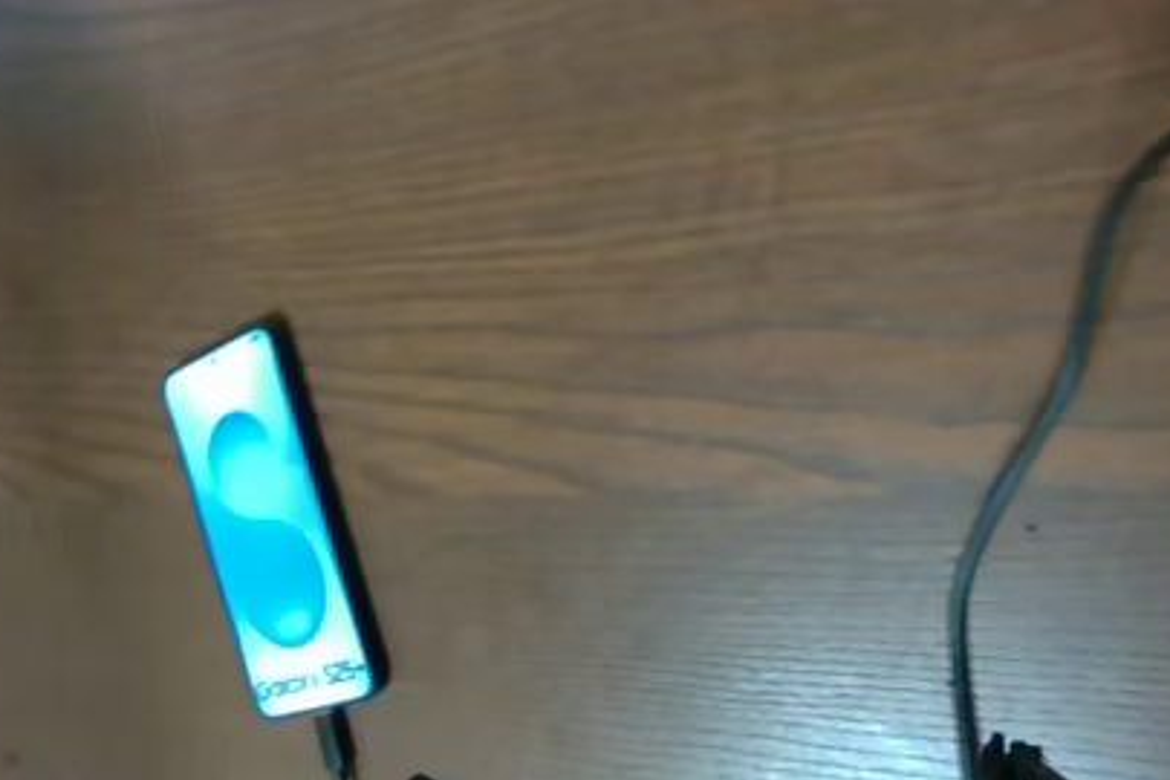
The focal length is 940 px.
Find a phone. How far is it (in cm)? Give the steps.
Position in the image: (238, 400)
Edge pixels: (220, 343), (328, 705)
Apparent span = √((328 - 220)² + (705 - 343)²) = 378 px
Physical span ≈ 15.5 cm
Distance = focal length × physical span / apparent span = 940 × 15.5 / 378 = 38.5 cm
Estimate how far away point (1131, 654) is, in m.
0.261
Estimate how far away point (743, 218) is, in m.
0.292
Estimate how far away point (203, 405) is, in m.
0.393
